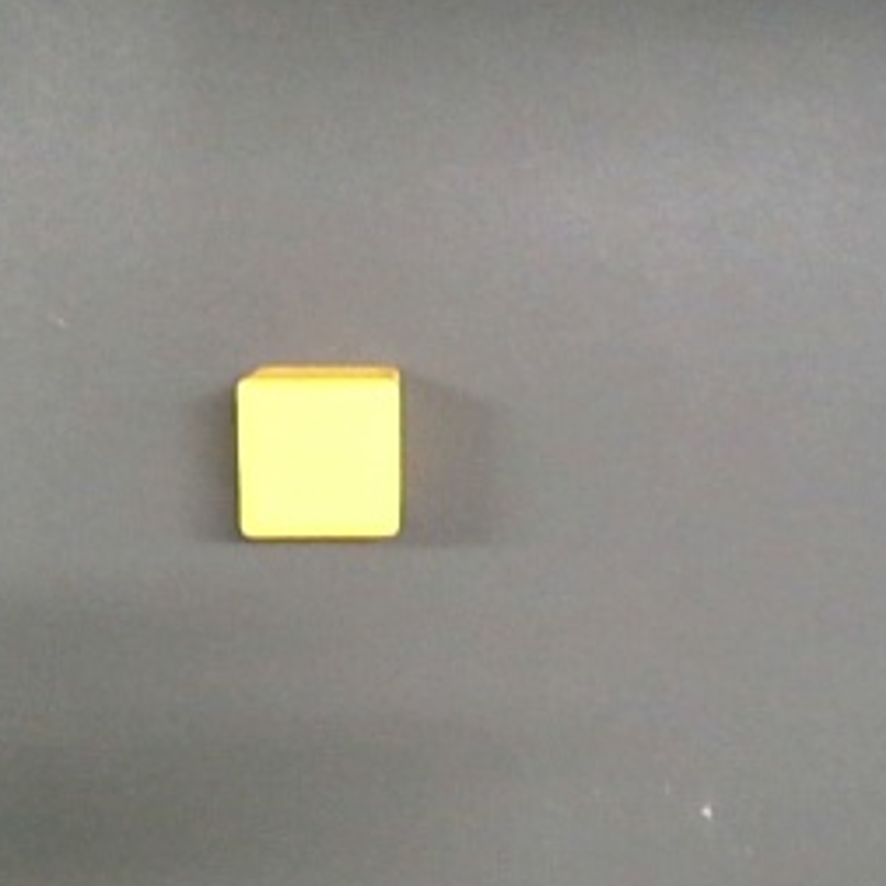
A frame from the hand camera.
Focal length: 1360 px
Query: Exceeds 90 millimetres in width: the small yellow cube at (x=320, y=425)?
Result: no
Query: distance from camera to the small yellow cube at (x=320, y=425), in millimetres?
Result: The camera is 421 millimetres from the small yellow cube at (x=320, y=425).
